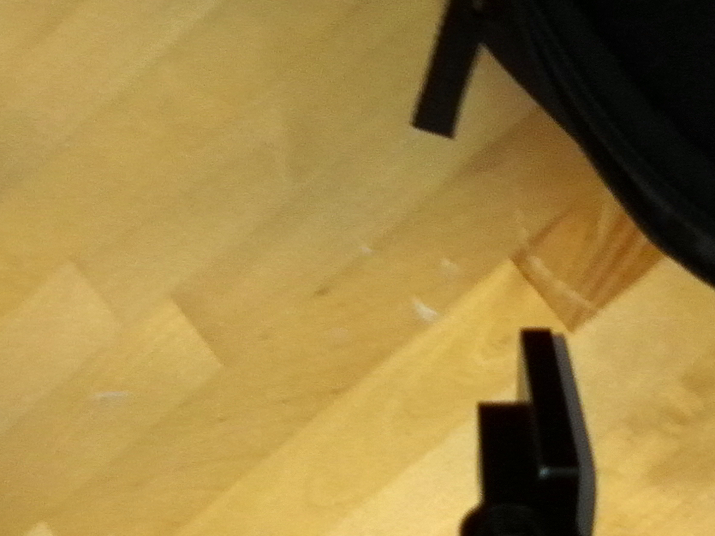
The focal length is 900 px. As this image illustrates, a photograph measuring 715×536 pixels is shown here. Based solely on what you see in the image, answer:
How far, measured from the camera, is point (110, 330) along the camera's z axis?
27.9 centimetres

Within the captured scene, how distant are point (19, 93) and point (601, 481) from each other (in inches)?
8.20

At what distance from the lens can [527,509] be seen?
0.106 metres

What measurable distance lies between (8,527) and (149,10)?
16.2 cm

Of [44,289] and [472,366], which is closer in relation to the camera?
[472,366]

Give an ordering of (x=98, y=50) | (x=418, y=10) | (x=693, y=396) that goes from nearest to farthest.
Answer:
(x=693, y=396), (x=418, y=10), (x=98, y=50)

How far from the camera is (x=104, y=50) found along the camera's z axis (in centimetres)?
28.2

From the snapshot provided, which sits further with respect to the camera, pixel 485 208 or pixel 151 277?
pixel 151 277

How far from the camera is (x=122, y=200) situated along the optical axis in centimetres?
27.9

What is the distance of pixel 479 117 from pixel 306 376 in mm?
90

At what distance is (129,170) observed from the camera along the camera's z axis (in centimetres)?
27.9

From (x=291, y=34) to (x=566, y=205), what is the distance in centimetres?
9.5

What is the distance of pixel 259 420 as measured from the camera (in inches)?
10.57

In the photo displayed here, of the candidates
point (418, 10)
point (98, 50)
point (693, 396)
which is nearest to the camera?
point (693, 396)

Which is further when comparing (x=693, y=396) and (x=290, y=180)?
(x=290, y=180)

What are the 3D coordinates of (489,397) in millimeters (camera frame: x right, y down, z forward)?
(38, 37, 254)

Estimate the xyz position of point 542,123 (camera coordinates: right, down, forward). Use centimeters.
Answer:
(5.3, -4.1, 25.3)

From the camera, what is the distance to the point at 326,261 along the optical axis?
0.871ft

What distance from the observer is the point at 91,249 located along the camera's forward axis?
281mm

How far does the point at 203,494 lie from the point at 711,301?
158mm

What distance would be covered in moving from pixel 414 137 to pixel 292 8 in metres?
0.053

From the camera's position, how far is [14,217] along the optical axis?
0.940 feet

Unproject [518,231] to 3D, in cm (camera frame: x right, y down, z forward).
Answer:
(4.6, -1.0, 25.3)
